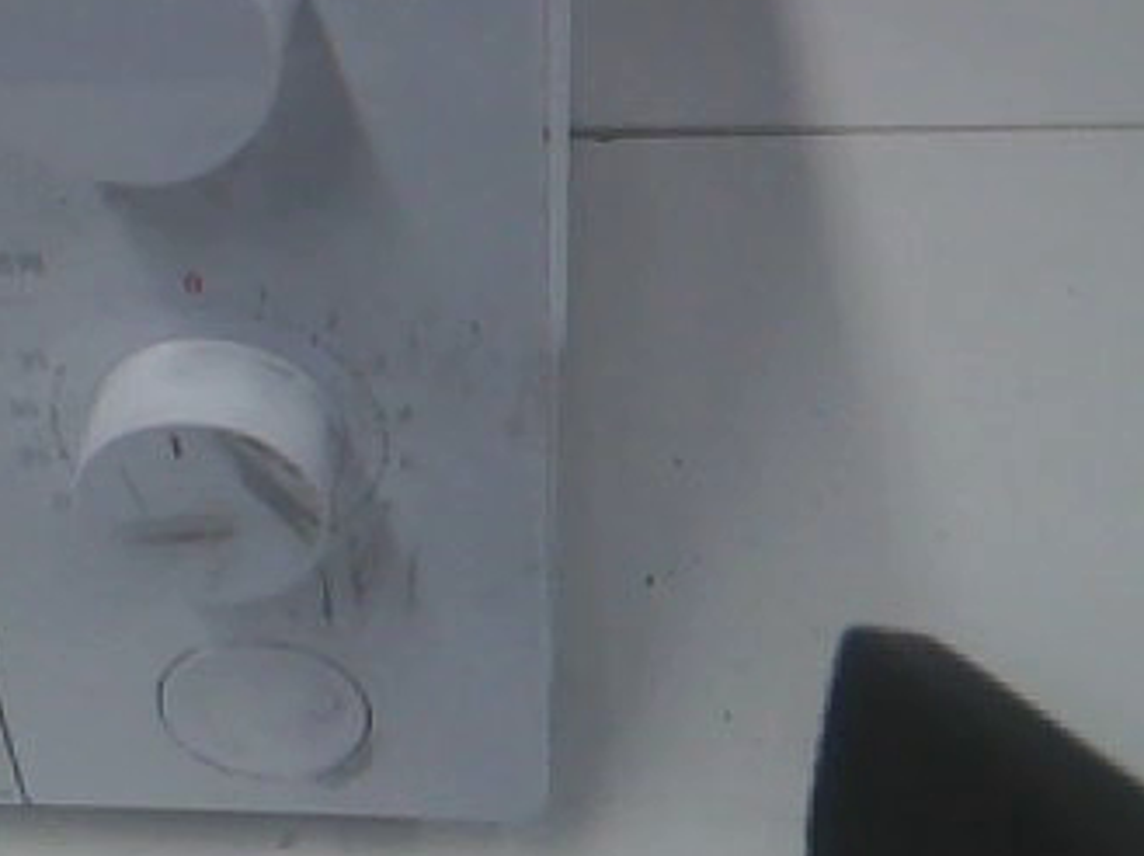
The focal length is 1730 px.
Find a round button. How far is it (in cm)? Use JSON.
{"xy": [259, 708], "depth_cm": 28.9}
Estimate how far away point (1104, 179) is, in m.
0.475
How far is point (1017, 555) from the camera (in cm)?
36.9
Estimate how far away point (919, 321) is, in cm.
43.3
